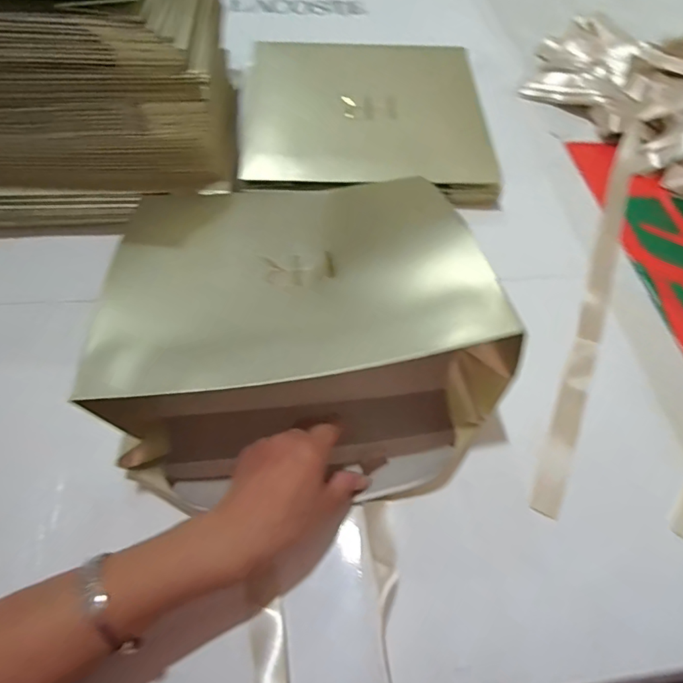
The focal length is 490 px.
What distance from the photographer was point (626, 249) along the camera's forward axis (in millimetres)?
569

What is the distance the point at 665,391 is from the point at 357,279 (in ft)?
1.03

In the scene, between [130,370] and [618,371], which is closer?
[130,370]

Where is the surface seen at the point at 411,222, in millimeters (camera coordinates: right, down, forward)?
(62, -107, 444)

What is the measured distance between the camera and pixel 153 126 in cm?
51.2

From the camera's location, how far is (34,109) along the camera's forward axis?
19.22 inches

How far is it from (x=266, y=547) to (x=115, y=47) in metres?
0.44

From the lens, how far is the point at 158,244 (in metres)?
0.45

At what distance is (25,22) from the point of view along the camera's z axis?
0.42 meters

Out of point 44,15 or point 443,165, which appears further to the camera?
point 443,165

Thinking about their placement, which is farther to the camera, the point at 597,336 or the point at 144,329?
the point at 597,336

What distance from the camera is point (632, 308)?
0.51m

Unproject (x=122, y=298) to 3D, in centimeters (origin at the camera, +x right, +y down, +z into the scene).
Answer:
(-16.4, -3.2, 37.5)

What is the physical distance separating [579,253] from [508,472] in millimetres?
289

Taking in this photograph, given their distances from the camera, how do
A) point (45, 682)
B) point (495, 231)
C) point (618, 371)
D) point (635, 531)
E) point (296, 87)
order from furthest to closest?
1. point (296, 87)
2. point (495, 231)
3. point (618, 371)
4. point (635, 531)
5. point (45, 682)

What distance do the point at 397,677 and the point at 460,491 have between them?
14.3 centimetres

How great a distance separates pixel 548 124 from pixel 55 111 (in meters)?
0.61

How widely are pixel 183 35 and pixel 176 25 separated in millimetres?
11

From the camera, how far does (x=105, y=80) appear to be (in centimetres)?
47.5

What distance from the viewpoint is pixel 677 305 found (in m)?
0.53

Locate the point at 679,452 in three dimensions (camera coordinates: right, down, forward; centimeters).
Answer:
(29.6, 9.8, 42.5)

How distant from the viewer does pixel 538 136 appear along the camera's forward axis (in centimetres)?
68.4

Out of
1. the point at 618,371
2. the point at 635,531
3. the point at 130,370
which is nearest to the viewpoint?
the point at 130,370
